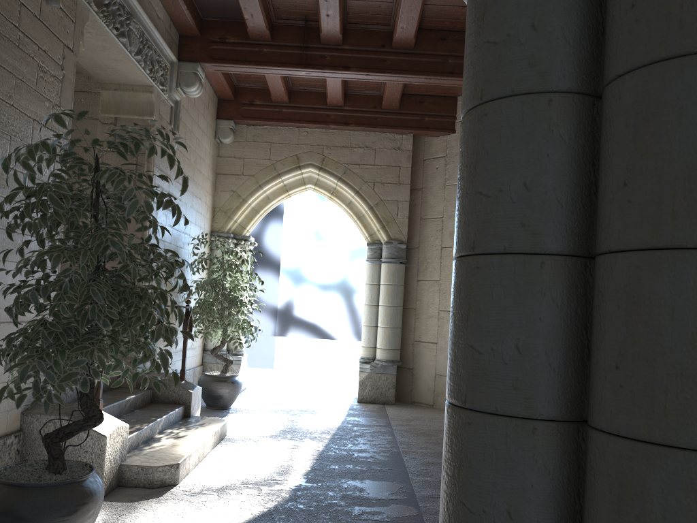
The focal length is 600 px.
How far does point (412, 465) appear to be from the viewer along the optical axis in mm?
3883

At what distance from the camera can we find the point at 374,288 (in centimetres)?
666

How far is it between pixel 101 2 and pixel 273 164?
3184 millimetres

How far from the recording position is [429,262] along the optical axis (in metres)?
6.58

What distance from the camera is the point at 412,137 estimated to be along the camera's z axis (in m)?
6.59

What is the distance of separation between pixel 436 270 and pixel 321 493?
373 centimetres

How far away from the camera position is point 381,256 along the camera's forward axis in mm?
6675

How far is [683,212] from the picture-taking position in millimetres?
709

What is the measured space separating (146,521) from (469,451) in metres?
2.16

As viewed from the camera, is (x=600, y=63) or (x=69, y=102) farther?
(x=69, y=102)

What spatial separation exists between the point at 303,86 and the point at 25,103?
402cm

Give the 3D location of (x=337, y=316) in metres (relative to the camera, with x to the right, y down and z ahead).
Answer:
(-0.15, 0.37, 8.38)

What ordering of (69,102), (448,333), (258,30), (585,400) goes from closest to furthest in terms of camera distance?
(585,400) → (69,102) → (258,30) → (448,333)

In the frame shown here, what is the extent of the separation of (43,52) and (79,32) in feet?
1.39

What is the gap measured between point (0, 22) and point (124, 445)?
2.04m

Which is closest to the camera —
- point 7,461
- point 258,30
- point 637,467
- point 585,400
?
point 637,467

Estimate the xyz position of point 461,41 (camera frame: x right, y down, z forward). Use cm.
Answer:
(93, -205, 498)

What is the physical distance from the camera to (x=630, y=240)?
75 centimetres

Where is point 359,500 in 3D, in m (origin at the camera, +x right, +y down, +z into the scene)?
(0.05, 1.08, 3.09)

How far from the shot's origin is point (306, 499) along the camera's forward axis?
3.05 meters

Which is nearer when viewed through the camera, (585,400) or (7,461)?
(585,400)

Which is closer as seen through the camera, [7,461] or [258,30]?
[7,461]

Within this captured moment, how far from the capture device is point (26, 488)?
2019 mm
